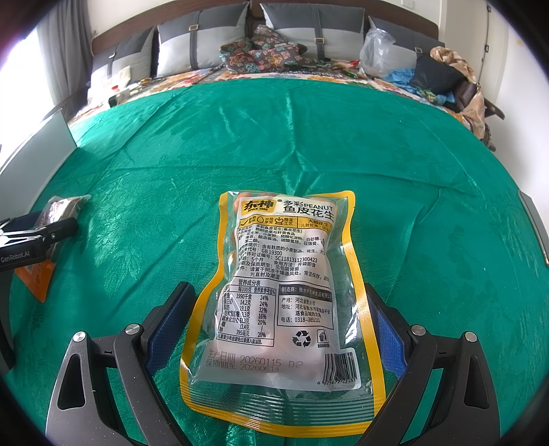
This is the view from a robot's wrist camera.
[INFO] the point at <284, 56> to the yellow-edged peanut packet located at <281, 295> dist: 36.9 inches
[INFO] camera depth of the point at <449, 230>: 5.5 inches
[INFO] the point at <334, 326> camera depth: 3.5 inches
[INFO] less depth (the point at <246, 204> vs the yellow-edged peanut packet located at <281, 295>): the yellow-edged peanut packet located at <281, 295>
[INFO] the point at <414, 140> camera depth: 9.2 inches
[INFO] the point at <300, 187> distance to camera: 6.7 inches
